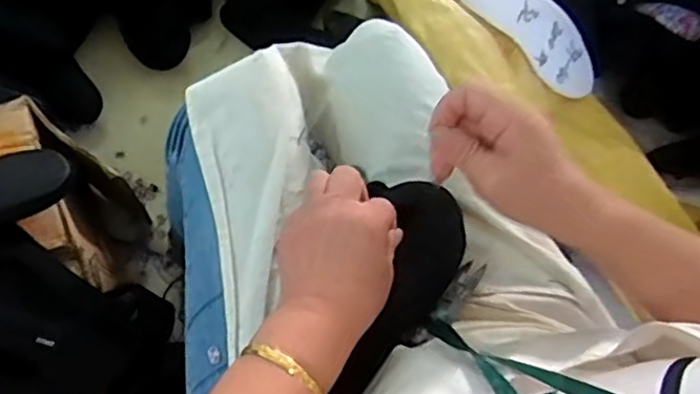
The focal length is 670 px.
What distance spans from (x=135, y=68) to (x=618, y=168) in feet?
2.447

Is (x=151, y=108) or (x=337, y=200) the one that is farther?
(x=151, y=108)

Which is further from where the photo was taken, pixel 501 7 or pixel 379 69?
pixel 501 7

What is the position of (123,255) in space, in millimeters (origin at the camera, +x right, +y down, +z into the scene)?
(-338, 88, 972)

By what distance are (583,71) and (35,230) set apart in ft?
2.718

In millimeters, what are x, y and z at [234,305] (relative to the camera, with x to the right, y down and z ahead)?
(-93, 87, 531)

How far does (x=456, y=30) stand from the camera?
2.894 feet

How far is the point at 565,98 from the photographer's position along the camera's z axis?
1.050 meters

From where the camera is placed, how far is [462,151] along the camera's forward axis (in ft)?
1.531

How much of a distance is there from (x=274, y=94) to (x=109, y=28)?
0.552m

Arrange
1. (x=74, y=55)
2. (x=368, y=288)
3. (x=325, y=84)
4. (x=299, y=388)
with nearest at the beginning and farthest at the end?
(x=299, y=388), (x=368, y=288), (x=325, y=84), (x=74, y=55)

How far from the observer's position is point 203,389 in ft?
1.775

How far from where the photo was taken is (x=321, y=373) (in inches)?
16.23

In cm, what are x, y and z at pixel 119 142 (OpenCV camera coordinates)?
(-36.8, -8.7, 104.0)

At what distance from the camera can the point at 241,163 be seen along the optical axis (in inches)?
22.47

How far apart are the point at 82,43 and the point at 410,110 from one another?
24.64 inches

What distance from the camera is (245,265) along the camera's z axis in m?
0.544

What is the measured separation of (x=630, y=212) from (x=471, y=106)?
4.74 inches

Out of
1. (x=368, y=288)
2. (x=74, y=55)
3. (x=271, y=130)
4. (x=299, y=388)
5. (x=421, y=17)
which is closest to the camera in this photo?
(x=299, y=388)

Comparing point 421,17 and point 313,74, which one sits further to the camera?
point 421,17

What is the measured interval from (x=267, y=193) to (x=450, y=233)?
156mm

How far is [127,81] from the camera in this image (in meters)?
1.048

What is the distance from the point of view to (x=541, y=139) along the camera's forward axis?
0.444 m
